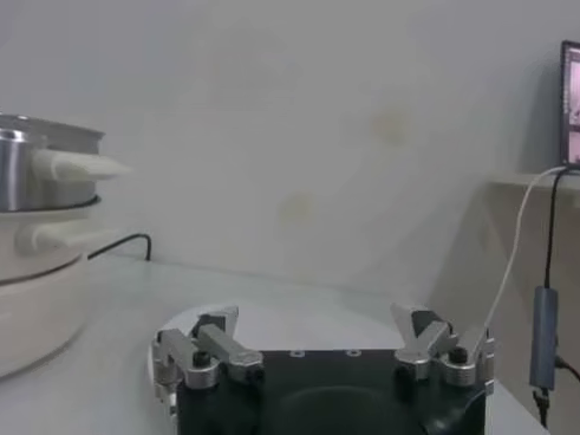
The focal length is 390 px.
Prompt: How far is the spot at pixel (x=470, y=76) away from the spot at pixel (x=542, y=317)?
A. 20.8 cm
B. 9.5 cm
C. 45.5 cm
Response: C.

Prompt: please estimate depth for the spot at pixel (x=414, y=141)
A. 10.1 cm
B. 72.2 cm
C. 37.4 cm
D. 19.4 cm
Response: B.

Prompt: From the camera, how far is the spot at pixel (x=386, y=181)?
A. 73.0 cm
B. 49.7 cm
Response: A.

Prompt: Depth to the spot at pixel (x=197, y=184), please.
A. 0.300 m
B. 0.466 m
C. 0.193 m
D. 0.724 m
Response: D.

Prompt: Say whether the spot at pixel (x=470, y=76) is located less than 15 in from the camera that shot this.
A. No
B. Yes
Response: A.

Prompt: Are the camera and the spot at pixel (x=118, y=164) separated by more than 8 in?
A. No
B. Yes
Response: B.

